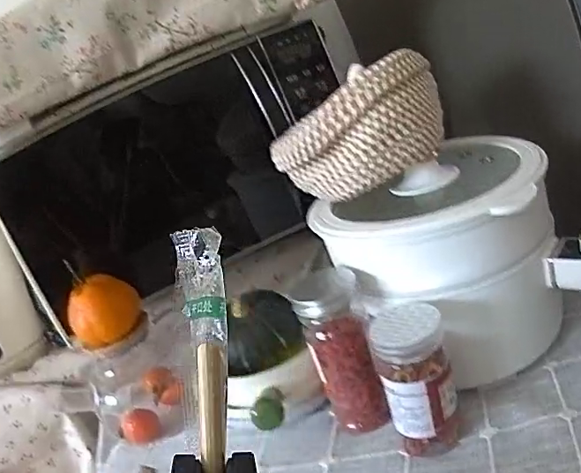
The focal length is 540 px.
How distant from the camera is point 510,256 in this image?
0.415 m

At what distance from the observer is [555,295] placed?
457mm

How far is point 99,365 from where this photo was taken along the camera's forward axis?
560 mm

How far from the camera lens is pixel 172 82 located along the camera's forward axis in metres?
0.599

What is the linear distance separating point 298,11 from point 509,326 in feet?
1.456

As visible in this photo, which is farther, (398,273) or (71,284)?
(71,284)

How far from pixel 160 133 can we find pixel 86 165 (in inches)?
3.61

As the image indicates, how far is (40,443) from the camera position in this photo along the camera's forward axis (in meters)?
0.627

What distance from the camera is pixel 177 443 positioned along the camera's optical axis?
543 millimetres

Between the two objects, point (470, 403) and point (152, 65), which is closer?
point (470, 403)

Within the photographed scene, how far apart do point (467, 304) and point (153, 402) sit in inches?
15.15

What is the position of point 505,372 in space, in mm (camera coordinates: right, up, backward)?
(197, -115, -452)

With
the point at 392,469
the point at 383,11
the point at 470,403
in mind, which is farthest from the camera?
the point at 383,11

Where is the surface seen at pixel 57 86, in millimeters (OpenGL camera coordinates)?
(-245, 171, -539)

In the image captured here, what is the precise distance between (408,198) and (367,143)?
0.214ft

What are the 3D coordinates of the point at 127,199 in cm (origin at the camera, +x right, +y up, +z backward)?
(-18.9, 4.6, -61.6)

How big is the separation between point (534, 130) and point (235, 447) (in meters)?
0.505

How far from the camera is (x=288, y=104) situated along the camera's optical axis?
641mm

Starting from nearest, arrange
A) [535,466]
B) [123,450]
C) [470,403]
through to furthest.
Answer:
[535,466] → [470,403] → [123,450]

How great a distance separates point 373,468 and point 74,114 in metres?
0.483

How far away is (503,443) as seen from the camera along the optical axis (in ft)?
1.303

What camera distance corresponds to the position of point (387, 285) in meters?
0.442

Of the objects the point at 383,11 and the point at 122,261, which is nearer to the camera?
the point at 122,261
